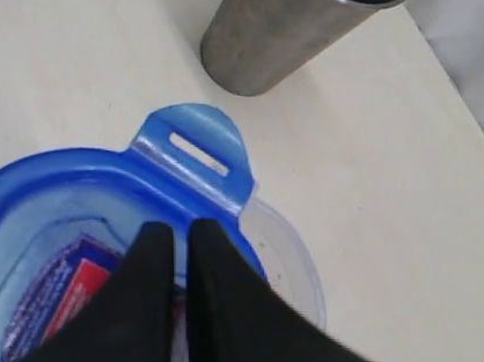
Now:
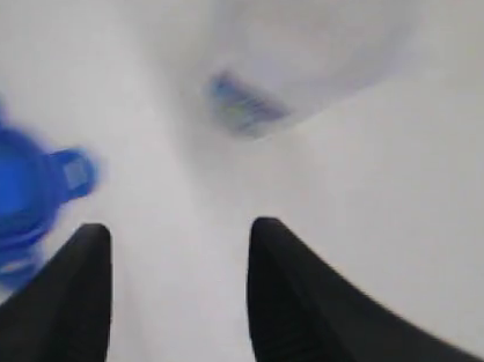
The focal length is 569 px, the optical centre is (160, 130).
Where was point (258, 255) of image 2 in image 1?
on the gripper
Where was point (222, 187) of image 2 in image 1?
out of view
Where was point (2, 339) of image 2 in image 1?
on the gripper
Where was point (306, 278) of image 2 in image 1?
on the gripper
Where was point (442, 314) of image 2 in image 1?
out of view
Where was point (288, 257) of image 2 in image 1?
on the gripper
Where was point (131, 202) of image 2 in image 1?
out of view
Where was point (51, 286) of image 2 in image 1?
on the gripper
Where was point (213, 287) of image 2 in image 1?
out of view
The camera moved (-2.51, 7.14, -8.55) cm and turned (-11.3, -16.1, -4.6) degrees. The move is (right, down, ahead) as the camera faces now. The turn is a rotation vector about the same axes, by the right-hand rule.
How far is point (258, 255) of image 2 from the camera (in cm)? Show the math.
In image 1: it moves with the camera, so can't triangulate
Estimated depth ≈ 10.7 cm
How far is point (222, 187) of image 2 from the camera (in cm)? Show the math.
In image 1: out of view, so can't triangulate
Estimated depth ≈ 37.9 cm
